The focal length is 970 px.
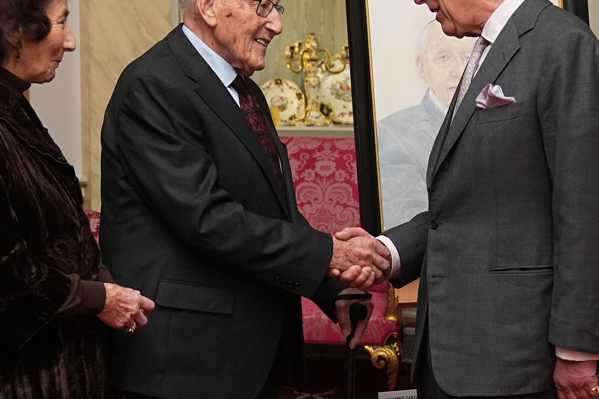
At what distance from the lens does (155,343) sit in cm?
227

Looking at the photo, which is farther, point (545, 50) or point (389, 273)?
point (389, 273)

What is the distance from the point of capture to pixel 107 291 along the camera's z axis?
7.11 feet

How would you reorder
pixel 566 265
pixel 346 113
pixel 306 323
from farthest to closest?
1. pixel 346 113
2. pixel 306 323
3. pixel 566 265

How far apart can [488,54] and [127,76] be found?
864mm

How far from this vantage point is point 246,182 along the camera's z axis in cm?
233

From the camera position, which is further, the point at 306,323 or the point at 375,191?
the point at 306,323

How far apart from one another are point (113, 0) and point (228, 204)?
303 centimetres

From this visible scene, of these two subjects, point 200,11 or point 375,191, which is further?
point 375,191

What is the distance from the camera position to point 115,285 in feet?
7.19

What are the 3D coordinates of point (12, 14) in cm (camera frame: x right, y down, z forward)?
(-64, -41, 212)

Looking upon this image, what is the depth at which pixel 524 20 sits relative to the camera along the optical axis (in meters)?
2.06

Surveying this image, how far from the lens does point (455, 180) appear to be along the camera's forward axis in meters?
2.08

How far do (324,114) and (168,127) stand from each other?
131 inches

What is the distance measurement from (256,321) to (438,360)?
471mm

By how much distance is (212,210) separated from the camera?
86.4 inches

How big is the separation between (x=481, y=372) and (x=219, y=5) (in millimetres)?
1074

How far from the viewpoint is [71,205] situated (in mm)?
2211

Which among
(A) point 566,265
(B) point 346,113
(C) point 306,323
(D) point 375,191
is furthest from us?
(B) point 346,113

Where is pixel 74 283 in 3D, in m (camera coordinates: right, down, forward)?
(-0.49, 0.18, 2.12)

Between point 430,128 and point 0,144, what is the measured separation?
171cm

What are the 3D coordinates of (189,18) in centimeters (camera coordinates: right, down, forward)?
(-28, -46, 244)

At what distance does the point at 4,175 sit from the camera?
2.02 metres
